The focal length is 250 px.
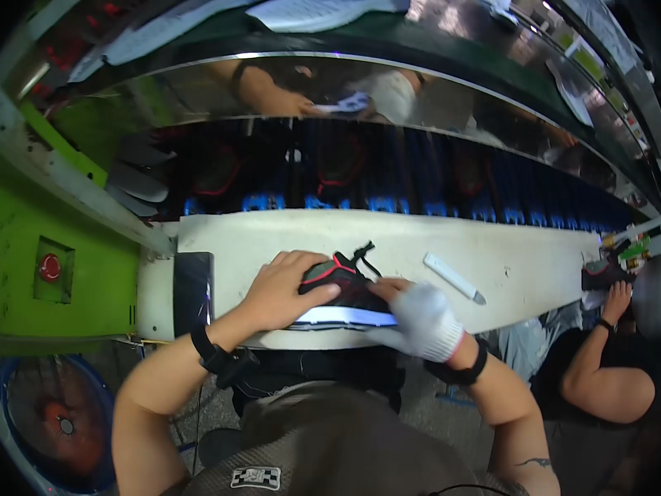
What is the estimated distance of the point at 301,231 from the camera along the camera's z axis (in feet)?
1.499

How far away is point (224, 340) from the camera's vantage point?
276 millimetres

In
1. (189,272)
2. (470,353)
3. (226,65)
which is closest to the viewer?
(470,353)

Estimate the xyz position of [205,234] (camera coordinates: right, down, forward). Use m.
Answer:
(-0.232, -0.025, 0.431)

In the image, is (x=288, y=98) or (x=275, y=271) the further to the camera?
(x=288, y=98)

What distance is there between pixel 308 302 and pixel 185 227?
29.4 cm

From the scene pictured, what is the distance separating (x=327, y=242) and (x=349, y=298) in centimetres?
13.4

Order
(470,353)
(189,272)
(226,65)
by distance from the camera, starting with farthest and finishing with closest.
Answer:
(189,272) → (226,65) → (470,353)

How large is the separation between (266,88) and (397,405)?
0.750 meters

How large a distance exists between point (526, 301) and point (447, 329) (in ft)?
1.234

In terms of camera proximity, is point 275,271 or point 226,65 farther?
point 226,65

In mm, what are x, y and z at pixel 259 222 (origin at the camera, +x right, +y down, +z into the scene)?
(-130, -46, 450)

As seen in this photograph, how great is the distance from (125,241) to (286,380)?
17.79 inches

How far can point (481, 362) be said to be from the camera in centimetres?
29.1

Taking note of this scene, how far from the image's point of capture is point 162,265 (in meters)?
0.408

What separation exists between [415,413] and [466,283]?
1.091m

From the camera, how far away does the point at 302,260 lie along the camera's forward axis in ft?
1.169

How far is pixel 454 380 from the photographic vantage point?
31.1 cm

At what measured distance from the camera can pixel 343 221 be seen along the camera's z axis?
1.549 feet

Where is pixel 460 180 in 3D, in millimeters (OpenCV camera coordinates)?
(305, -158, 528)

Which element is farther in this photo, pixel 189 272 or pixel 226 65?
pixel 189 272

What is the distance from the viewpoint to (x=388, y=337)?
12.79 inches

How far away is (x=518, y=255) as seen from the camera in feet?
1.722
